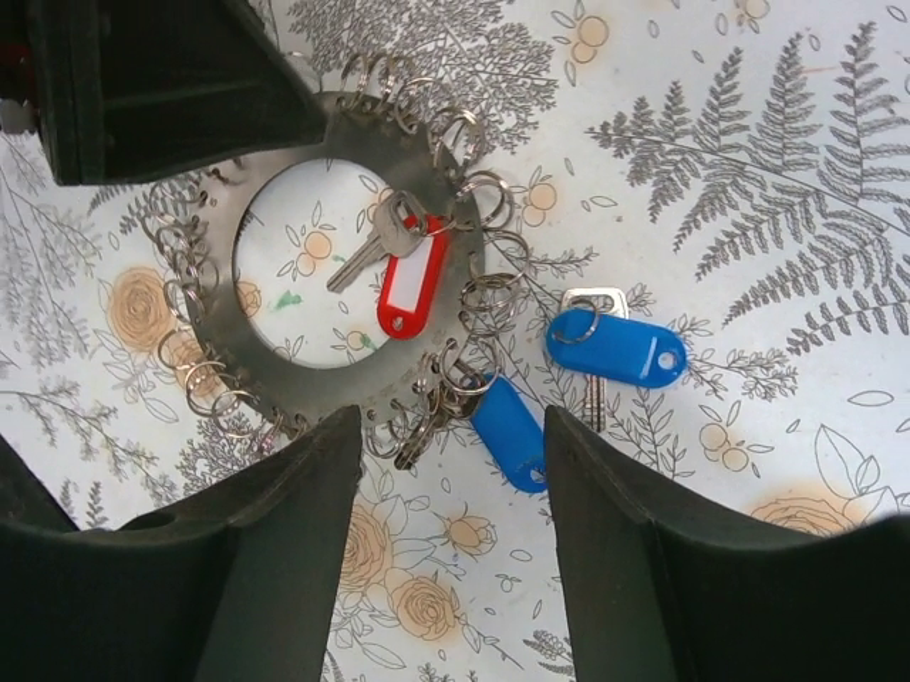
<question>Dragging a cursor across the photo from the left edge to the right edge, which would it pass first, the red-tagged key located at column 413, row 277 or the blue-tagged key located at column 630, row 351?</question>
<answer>the red-tagged key</answer>
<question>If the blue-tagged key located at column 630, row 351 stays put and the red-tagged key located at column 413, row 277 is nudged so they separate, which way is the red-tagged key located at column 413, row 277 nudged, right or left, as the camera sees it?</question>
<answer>left</answer>
